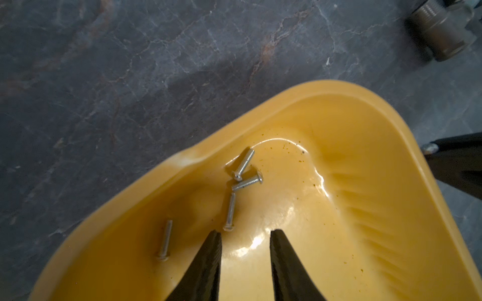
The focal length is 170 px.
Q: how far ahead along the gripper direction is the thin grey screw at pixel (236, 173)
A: 1.5 inches
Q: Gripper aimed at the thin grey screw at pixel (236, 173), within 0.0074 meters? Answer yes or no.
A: No
